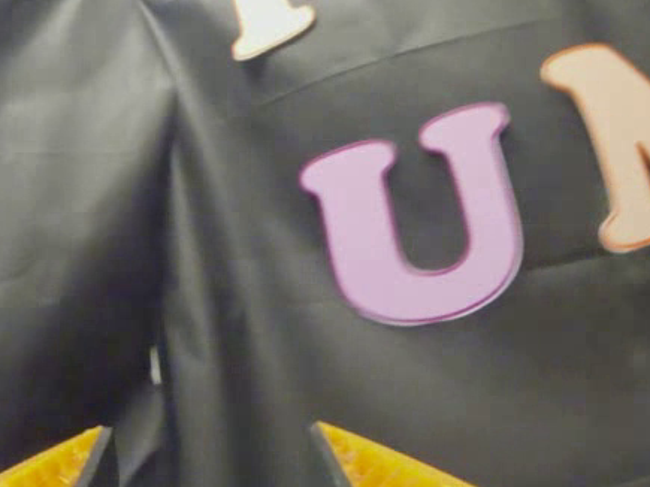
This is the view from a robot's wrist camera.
[request] Distance of the surface at (425, 214) from the lens, in cm? No need to be exact. Digits only.
[reply] 67
[request] Distance of the surface at (217, 209) from the lens, in cm? No need to be exact. Digits only.
[reply] 78
[request] Distance of the surface at (263, 99) from the lens, in cm? No need to be exact. Digits only.
[reply] 81
[request] Distance of the surface at (610, 79) from the lens, in cm? No need to be exact. Digits only.
[reply] 59
[request] Distance of the surface at (305, 209) from the lens, in cm? No need to be exact. Digits only.
[reply] 75
[request] Distance of the surface at (444, 48) from the lens, in cm? No need to be exact. Digits only.
[reply] 70
[request] How far is the surface at (263, 99) from the surface at (425, 214), in cm? No need to be exact. Digits only.
[reply] 38
[request] I'd like to know the distance between the surface at (610, 79) and the surface at (305, 209). Report lengths in cm. No need to be exact. Digits only.
[reply] 55
